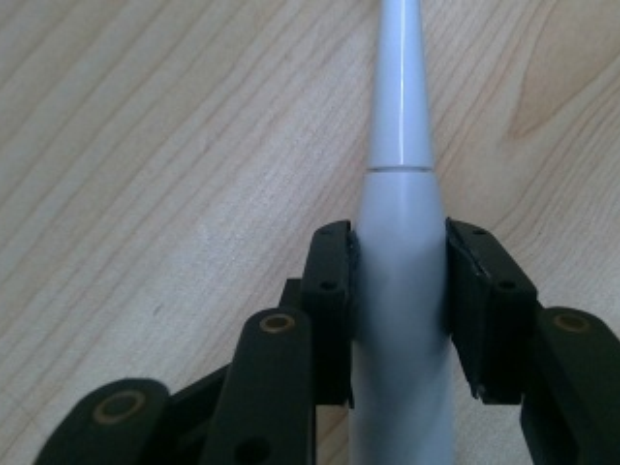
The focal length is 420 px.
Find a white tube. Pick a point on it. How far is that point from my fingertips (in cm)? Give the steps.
Where the fingertips would meet: pixel (390, 260), depth ≈ 11.4 cm
White tube: pixel (402, 415), depth ≈ 8.6 cm
Forward = object depth − fingertip depth = 8.6 − 11.4 = -2.8 cm
Right of the fingertips ≈ 0.0 cm
Down from the fingertips ≈ 3.0 cm
Distance = √(forward² + right² + down²) = √((-2.8)² + 0.0² + 3.0²) = 4.1 cm
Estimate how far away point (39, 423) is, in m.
0.117
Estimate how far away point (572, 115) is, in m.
0.124
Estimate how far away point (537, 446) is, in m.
0.068
